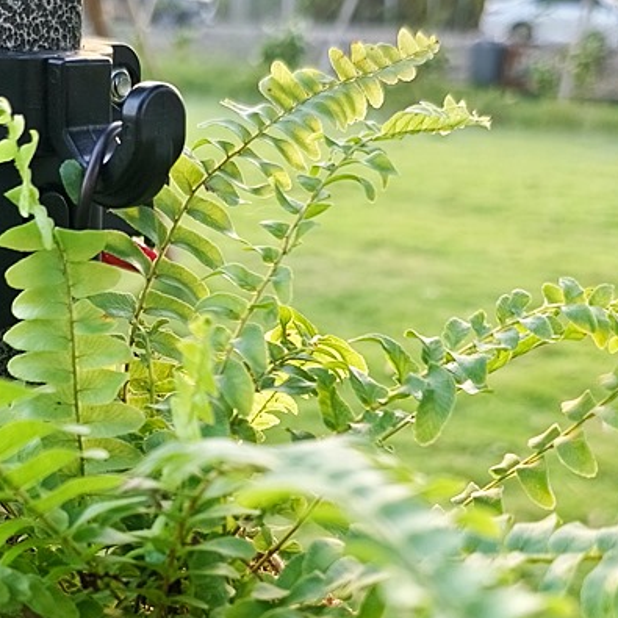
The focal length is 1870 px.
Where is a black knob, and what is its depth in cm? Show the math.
Position in the image: (144, 146)
Endpoints: (118, 207), (168, 85)
Span in pixels = sqrt((168 - 118)^2 + (207 - 85)^2) = 132 px
Real span ≈ 3.6 cm
Depth = focal length * real span / span in pixels = 1870 * 3.6 / 132 = 51.0 cm
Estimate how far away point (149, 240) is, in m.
0.538
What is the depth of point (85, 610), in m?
0.469
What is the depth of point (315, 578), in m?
0.437
